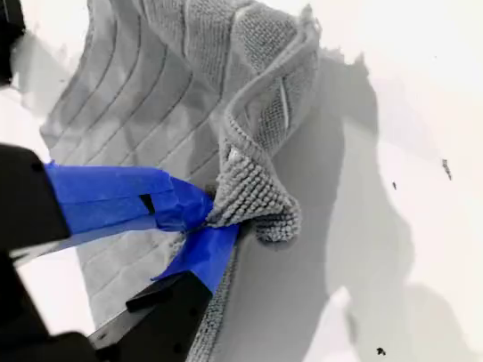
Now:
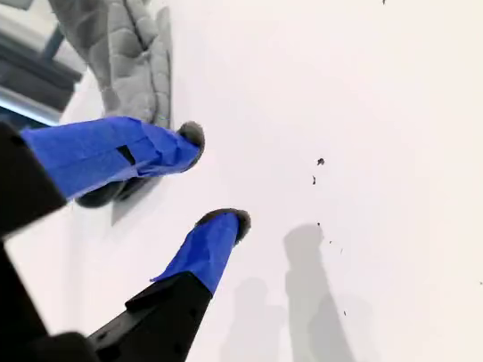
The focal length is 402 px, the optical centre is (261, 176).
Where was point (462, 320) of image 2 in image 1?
out of view
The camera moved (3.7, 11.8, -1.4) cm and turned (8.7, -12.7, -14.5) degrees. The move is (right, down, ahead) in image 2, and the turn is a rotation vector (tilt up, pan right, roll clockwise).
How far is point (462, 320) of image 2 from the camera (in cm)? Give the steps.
In image 1: out of view, so can't triangulate
Estimated depth ≈ 11.6 cm
